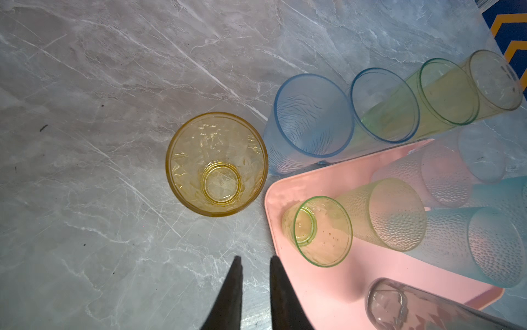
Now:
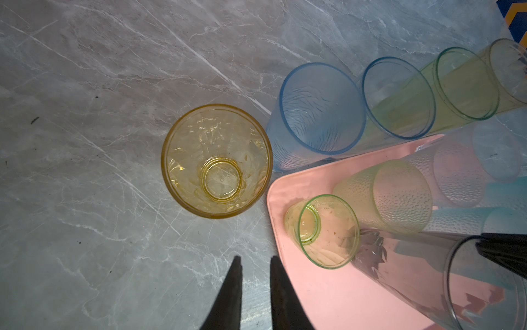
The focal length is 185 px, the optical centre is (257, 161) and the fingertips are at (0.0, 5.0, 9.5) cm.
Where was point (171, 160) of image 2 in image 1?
[175, 164]
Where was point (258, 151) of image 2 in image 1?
[255, 156]
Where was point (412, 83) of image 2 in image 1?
[399, 91]
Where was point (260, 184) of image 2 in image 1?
[256, 186]
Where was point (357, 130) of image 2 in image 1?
[347, 135]
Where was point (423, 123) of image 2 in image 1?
[408, 128]
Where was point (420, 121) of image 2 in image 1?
[406, 126]
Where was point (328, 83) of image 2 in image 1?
[320, 92]
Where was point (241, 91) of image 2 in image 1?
[240, 99]
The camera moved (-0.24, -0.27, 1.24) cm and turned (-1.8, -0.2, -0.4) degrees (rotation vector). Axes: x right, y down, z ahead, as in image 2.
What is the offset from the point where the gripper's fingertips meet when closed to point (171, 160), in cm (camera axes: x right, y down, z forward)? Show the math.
Same point in image 1: (175, 164)
Lens distortion: small
Corrected for the turn = (175, 164) rotated by (1.8, 0.2, 0.4) degrees = (176, 158)
Disparity in x = 176 − 171 = 5 px, too small to triangulate
Estimated depth ≈ 13.8 cm
Right of the camera = (x − centre x) × depth / focal length = (171 − 257) × 13.8 / 185 = -6.4 cm
Down from the camera = (y − centre y) × depth / focal length = (160 − 161) × 13.8 / 185 = -0.1 cm
From the fingertips = (right, down, depth) − fingertips = (-6.4, -0.1, 13.8) − (0.0, 5.0, 9.5) = (-6.4, -5.1, 4.3) cm
Is that point where the fingertips would close? no
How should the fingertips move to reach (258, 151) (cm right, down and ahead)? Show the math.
Same point in image 1: (255, 156)
Lens distortion: small
Corrected for the turn = (255, 156) rotated by (1.8, 0.2, 0.4) degrees = (256, 150)
Disparity in x = 256 − 258 = -2 px, too small to triangulate
Estimated depth ≈ 16.3 cm
Right of the camera = (x − centre x) × depth / focal length = (258 − 257) × 16.3 / 185 = 0.1 cm
Down from the camera = (y − centre y) × depth / focal length = (151 − 161) × 16.3 / 185 = -0.9 cm
From the fingertips = (right, down, depth) − fingertips = (0.1, -0.9, 16.3) − (0.0, 5.0, 9.5) = (0.1, -5.9, 6.8) cm
Is that point where the fingertips would close? no
